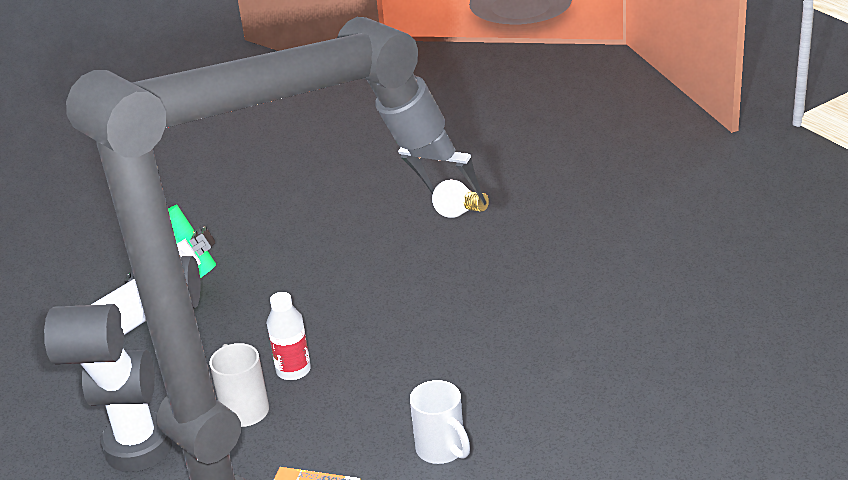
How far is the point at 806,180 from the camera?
223.2 cm

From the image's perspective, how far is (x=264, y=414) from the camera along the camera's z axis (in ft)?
6.088

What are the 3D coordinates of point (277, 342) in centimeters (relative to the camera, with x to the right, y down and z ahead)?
(-21.0, 14.7, 188.0)

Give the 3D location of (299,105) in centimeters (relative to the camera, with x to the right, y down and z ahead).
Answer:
(-24.6, -26.5, 259.2)

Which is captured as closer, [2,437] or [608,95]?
[2,437]

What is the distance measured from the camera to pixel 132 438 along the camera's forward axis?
1.776 meters

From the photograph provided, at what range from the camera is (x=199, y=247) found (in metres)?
1.935

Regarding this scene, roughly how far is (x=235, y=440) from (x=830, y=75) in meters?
1.467

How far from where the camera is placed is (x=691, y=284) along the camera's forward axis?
2025 millimetres

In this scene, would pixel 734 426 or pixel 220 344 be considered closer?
pixel 734 426

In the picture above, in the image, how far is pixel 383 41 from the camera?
1.589 m

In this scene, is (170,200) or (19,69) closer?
(170,200)

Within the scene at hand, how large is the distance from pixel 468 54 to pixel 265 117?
451mm

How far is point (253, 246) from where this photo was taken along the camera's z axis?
86.85 inches

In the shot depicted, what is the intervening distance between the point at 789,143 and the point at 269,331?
3.365ft

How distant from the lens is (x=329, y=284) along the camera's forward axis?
210.1 cm

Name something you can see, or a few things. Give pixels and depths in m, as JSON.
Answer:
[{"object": "bottle", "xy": [287, 338], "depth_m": 1.873}, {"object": "mug", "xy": [438, 422], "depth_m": 1.711}]

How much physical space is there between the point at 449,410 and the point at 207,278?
60.3cm
